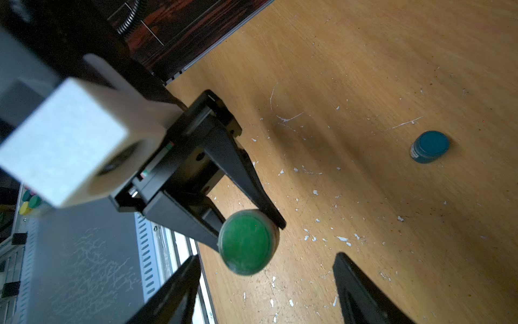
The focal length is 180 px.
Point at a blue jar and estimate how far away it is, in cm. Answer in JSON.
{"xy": [430, 146], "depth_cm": 23.4}
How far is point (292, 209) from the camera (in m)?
0.303
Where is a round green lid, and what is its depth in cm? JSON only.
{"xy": [246, 243], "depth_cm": 9.8}
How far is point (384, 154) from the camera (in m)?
0.281
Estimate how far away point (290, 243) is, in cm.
28.8
